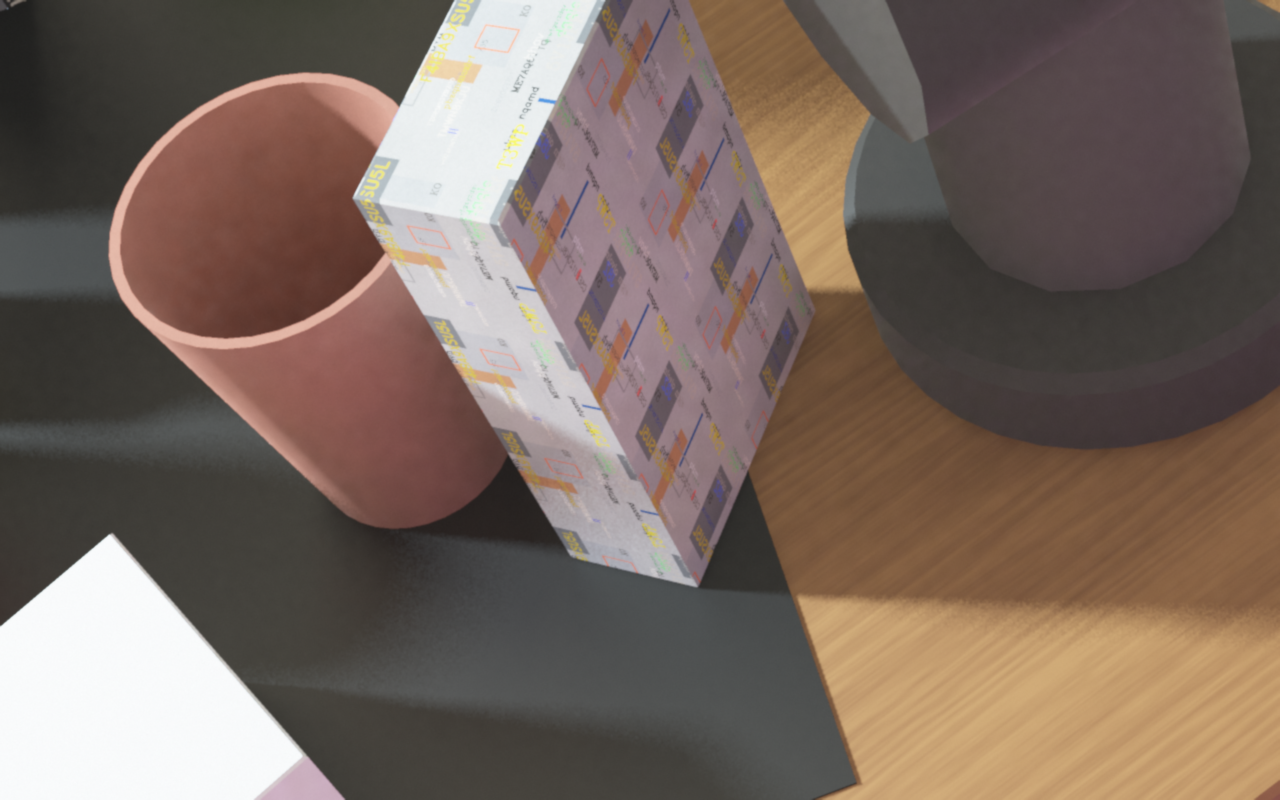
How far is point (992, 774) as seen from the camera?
2.337 ft

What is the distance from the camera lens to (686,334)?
0.727 meters

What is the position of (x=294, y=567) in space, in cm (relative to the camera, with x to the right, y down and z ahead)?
(-9.7, 4.7, 80.5)

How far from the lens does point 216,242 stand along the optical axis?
0.772m

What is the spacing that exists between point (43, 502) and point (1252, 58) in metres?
0.370

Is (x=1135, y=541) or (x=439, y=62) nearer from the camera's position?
(x=439, y=62)

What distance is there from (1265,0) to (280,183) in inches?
11.23

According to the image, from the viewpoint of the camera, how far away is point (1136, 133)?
689mm

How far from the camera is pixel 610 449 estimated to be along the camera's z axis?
0.708 metres

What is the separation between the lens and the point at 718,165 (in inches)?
28.54

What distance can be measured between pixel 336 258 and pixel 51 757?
0.176 meters

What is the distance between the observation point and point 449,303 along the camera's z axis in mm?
672

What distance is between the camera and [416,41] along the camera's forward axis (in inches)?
35.46

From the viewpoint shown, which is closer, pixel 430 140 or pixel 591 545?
pixel 430 140

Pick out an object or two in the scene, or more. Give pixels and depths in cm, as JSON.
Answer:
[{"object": "cup", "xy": [281, 256], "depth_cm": 79.0}]

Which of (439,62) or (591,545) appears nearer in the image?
(439,62)

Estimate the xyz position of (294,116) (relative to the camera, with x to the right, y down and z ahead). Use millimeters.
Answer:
(-92, -75, 757)

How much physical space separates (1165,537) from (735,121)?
0.154 metres
